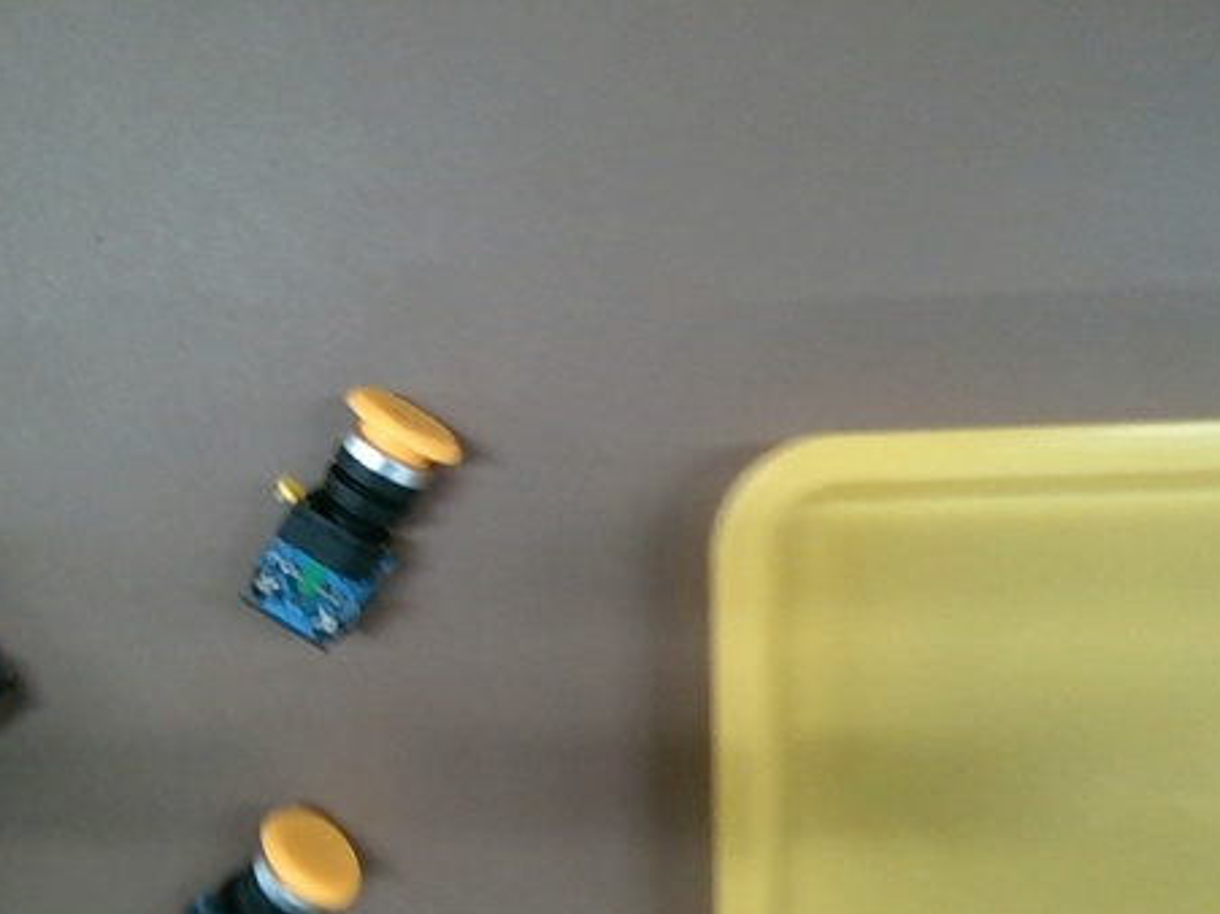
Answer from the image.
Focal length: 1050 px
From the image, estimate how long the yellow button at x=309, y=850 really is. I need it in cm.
4 cm.
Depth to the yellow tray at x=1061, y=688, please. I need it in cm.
35 cm.
